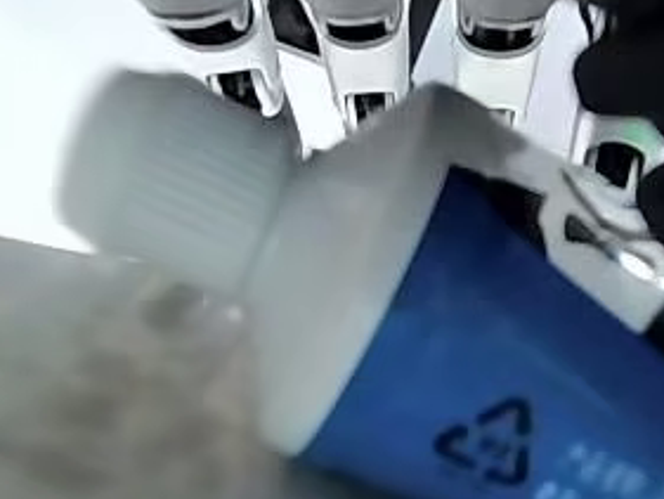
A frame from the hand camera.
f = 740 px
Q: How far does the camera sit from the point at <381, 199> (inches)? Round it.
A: around 3in
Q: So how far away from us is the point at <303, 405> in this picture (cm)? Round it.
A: around 9cm
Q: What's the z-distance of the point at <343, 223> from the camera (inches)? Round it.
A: around 4in
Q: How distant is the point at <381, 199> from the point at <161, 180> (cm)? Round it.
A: around 3cm
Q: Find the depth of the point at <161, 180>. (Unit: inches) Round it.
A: around 4in
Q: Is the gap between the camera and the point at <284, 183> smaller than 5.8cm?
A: no
